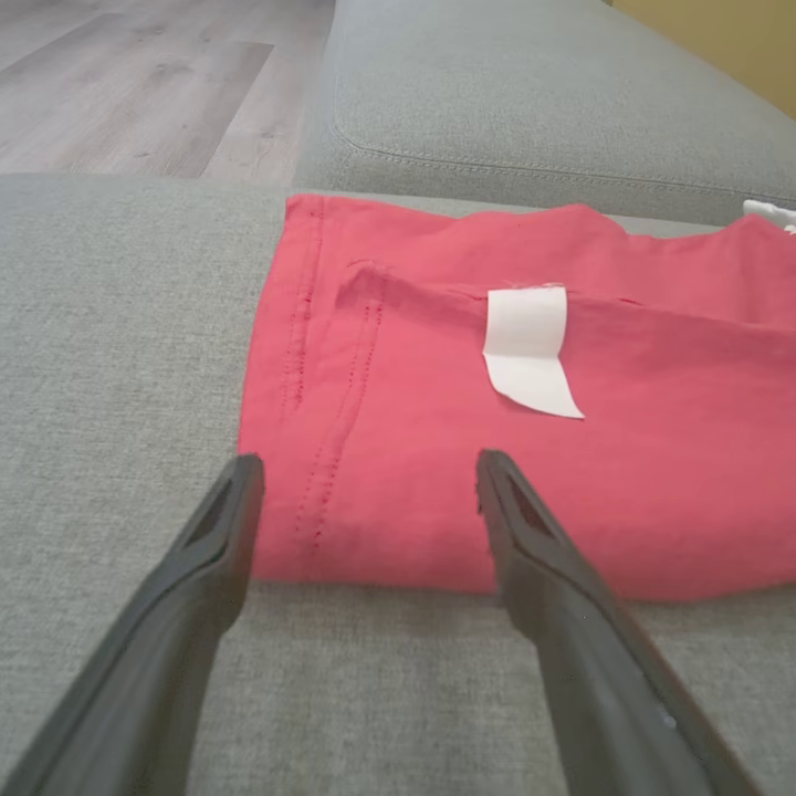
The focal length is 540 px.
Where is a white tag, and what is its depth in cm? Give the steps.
Position in the image: (529, 351)
Edge pixels: (485, 361), (560, 351)
Span in pixels = √((560 − 485)² + (361 − 351)²) = 76 px
Actual span ≈ 2.5 cm
Depth = focal length × actual span ÷ span in pixels = 540 × 2.5 ÷ 76 = 17.8 cm
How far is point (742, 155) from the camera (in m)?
0.470
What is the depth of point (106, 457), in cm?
15.1
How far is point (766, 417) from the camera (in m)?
0.162
